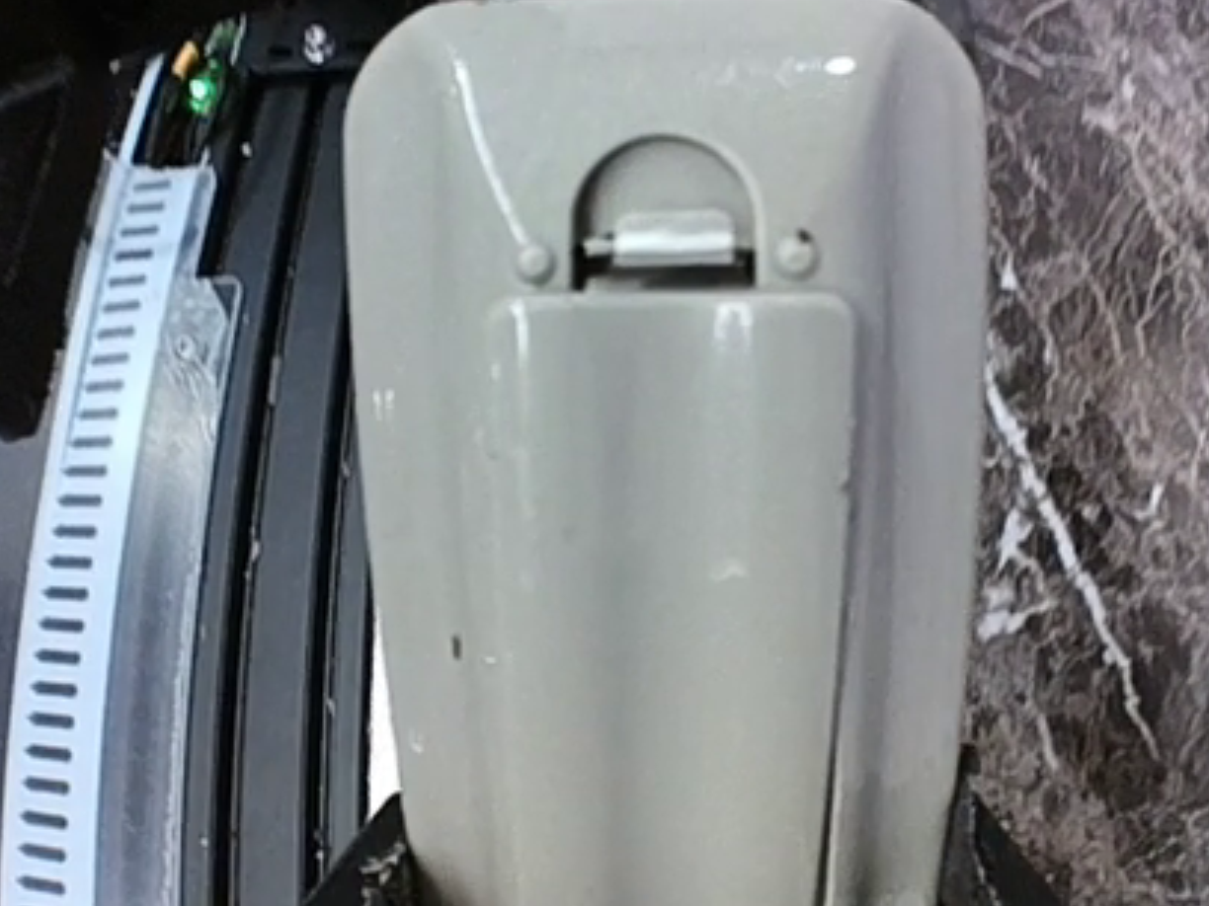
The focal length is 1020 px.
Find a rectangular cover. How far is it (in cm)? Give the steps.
Pixel: (659, 593)
Edges: (486, 622), (838, 643)
Apparent size = sqrt((838 - 486)^2 + (643 - 622)^2) = 353 px
Physical size ≈ 2.5 cm
Depth = focal length * physical size / apparent size = 1020 * 2.5 / 353 = 7.2 cm
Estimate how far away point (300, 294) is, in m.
0.346
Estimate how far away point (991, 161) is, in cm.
37.9
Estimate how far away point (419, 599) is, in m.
0.075
